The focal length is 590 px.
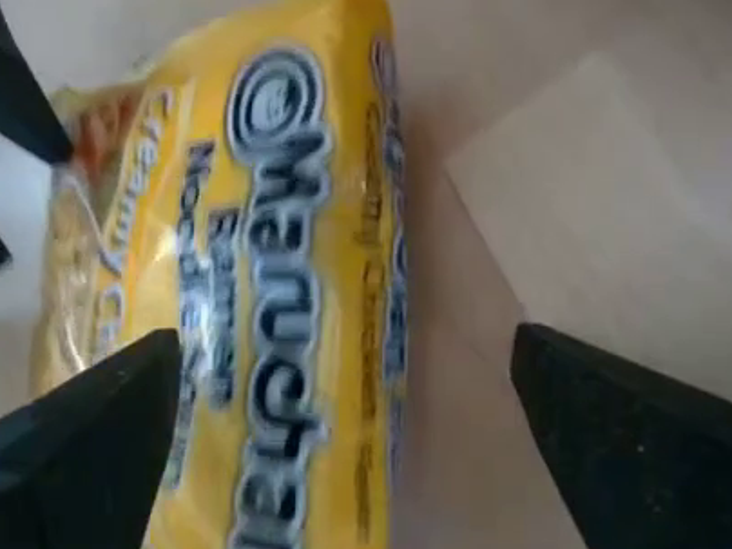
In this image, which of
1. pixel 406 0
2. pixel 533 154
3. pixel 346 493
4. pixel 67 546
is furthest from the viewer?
pixel 406 0

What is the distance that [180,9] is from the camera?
188 mm

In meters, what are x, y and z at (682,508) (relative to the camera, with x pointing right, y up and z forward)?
(0.038, -0.028, 0.077)

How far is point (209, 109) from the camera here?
0.396 feet

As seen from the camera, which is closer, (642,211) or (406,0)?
(642,211)

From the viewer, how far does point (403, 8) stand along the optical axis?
14.2 cm

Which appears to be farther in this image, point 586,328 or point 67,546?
point 586,328

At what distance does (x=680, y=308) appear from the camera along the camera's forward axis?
103mm

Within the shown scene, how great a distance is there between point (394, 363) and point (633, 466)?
41mm

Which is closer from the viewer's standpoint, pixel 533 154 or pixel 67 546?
pixel 67 546

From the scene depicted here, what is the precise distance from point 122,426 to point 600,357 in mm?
70

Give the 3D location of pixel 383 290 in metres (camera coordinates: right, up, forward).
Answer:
(0.003, -0.003, 0.107)

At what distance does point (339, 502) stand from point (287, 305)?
0.034 meters

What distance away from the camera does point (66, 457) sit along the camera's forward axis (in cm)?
6.1

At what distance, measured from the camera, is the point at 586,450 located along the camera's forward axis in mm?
95

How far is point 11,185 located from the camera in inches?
9.05

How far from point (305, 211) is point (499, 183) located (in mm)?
42

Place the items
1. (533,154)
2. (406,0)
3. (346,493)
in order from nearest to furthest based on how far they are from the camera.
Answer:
1. (346,493)
2. (533,154)
3. (406,0)

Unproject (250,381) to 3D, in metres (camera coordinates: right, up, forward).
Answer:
(-0.021, -0.019, 0.106)

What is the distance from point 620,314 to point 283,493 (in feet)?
0.215

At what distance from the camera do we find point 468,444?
118mm

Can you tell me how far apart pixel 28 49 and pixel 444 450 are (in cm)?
24.4

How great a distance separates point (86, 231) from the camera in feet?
0.460
